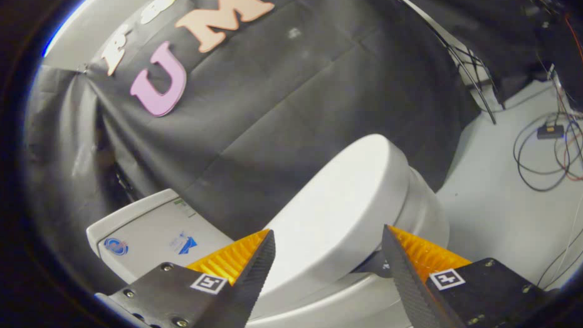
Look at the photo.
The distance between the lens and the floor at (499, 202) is 34 cm.
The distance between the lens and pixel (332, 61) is 61 cm.
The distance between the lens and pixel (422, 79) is 59 cm.
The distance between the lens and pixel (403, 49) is 57 cm.
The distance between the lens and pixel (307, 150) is 68 cm.
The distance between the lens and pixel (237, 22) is 62 cm.
